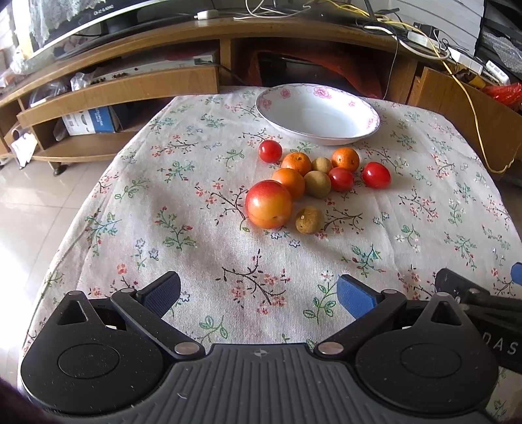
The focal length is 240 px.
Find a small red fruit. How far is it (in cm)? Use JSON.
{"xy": [270, 150], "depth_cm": 27.2}
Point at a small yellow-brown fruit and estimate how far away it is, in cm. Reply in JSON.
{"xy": [309, 219], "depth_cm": 21.2}
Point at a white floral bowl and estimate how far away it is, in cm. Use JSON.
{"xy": [316, 113], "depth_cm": 35.7}
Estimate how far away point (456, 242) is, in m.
0.211
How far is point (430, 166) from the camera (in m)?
0.289
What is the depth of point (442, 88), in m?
0.352
